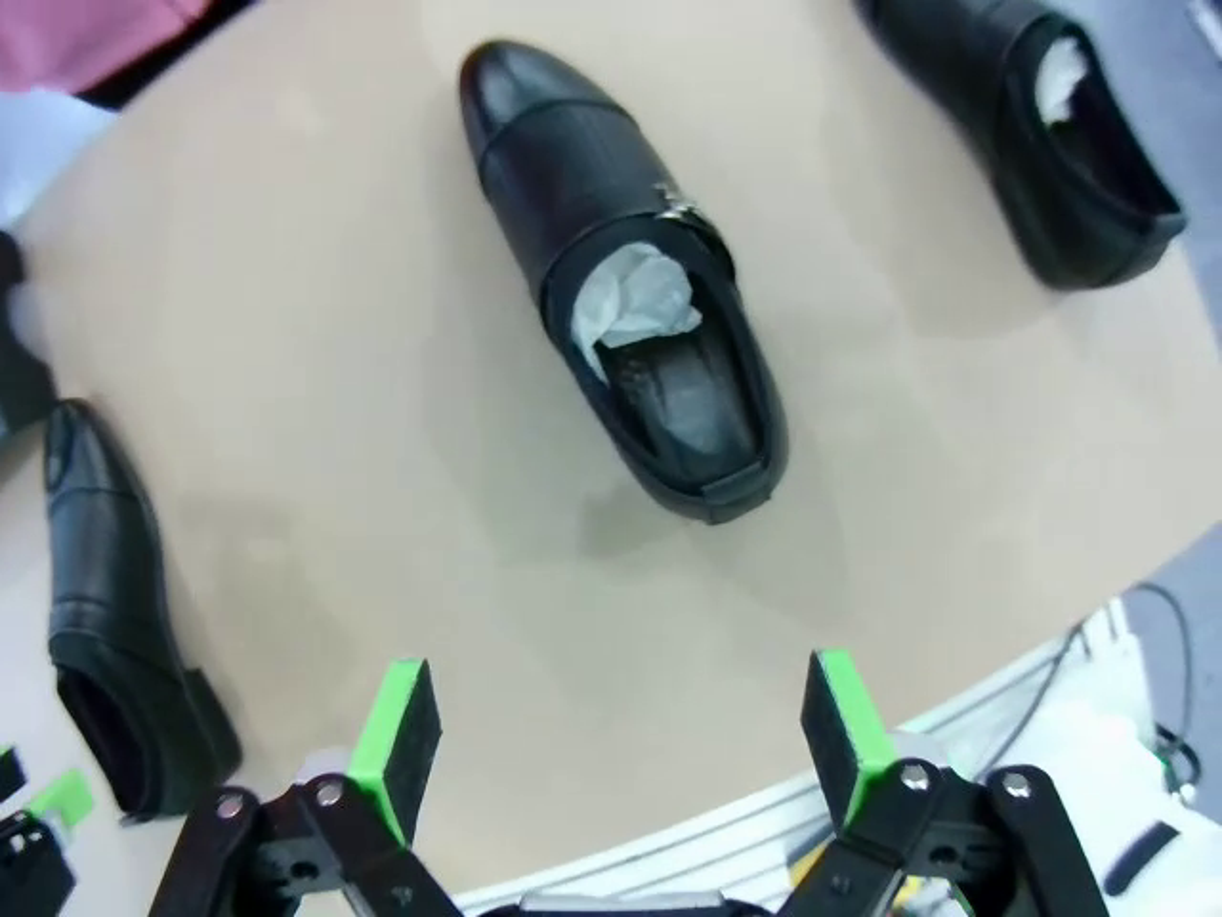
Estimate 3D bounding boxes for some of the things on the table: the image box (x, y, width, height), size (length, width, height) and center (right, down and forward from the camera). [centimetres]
- black leather shoe: [460, 40, 327, 483]; [25.9, 7.7, 9.8]; [-0.3, -9.9, 30.0] cm
- black leather shoe: [44, 401, 197, 419]; [25.5, 6.5, 9.1]; [-30.5, 8.4, 33.7] cm

